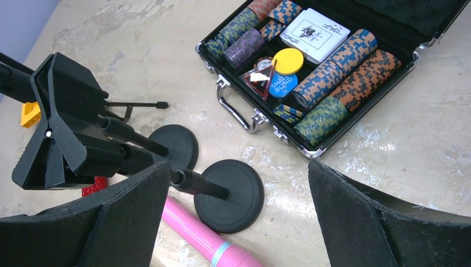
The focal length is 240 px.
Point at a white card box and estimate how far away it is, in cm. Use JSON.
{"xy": [314, 34], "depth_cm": 39.2}
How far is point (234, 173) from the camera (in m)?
0.366
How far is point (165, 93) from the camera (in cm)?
48.2
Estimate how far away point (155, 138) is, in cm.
43.3
